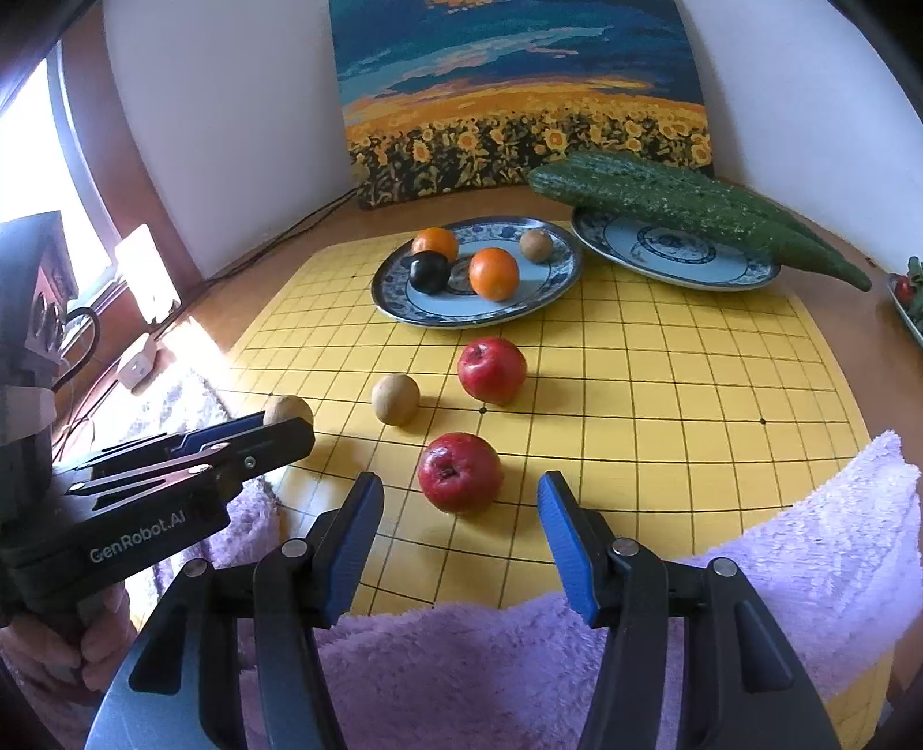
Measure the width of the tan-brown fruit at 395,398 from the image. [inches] about 0.9 in
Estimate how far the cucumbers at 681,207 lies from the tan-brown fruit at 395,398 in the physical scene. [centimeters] about 22.8 cm
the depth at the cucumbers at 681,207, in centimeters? about 19.1 cm
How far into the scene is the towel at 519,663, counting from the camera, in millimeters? about 77 mm
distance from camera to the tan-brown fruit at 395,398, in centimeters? about 15.8 cm
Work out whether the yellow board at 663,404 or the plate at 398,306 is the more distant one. the plate
